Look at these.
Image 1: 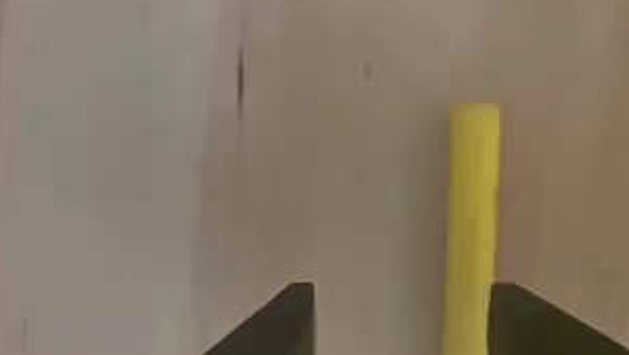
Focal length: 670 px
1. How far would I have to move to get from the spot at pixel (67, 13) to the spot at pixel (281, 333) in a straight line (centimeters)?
approximately 8.1 cm
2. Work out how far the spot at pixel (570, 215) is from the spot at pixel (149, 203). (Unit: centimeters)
approximately 8.6 cm
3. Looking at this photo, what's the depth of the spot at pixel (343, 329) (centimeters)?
approximately 13.9 cm
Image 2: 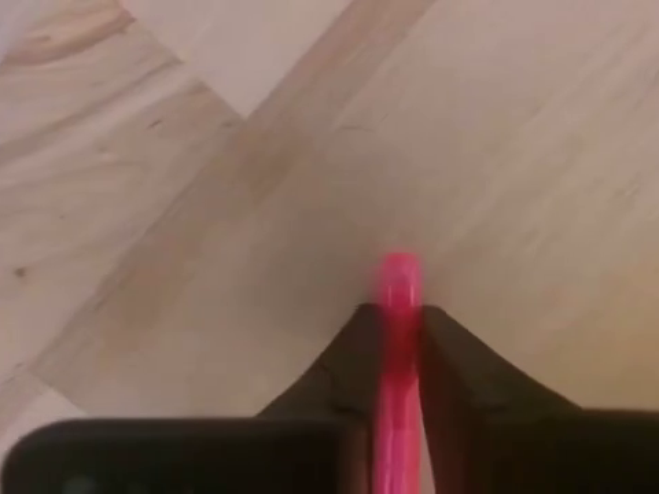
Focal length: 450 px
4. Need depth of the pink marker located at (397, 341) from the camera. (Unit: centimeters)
approximately 10.7 cm
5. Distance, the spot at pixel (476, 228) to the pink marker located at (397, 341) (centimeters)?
approximately 3.4 cm
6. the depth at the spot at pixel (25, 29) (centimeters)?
approximately 9.8 cm
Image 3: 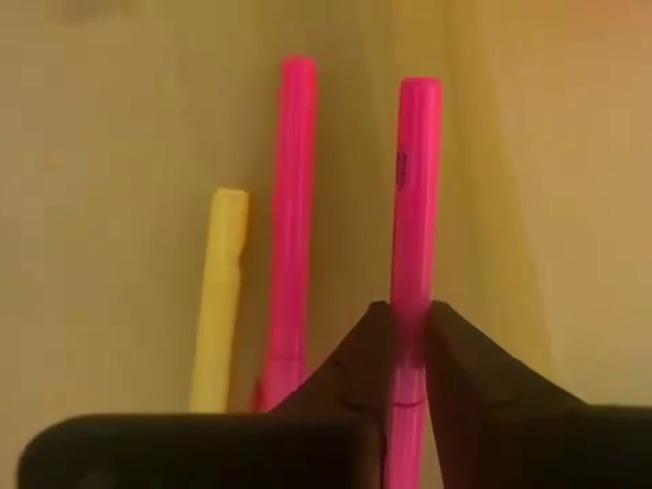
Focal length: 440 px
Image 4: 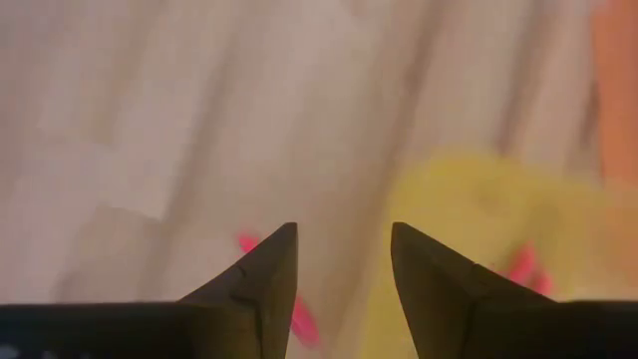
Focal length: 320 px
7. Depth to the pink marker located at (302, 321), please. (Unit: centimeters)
approximately 22.2 cm
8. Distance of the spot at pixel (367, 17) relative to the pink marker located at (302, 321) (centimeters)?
approximately 21.7 cm
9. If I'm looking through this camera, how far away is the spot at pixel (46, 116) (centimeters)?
approximately 19.8 cm
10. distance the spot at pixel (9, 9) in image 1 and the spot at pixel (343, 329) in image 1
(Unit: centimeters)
approximately 9.1 cm
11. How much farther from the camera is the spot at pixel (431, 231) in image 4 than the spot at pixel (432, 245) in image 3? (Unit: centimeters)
13.8 cm
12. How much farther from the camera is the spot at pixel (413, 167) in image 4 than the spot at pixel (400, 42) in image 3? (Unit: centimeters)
11.5 cm
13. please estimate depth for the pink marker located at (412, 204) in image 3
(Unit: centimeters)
approximately 9.4 cm
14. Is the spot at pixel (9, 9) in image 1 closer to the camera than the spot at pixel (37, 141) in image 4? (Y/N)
Y
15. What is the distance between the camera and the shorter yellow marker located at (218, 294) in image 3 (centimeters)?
approximately 11.4 cm
